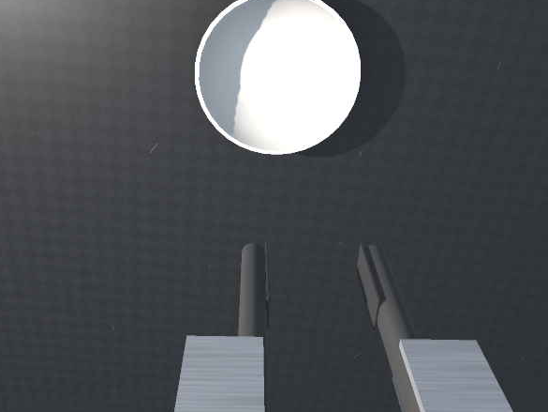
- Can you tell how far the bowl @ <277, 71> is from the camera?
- Approximately 0.403 m.
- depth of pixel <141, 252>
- Approximately 0.488 m.
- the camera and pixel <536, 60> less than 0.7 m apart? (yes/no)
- Yes.
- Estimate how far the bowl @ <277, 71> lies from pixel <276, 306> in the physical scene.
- Approximately 0.240 m.
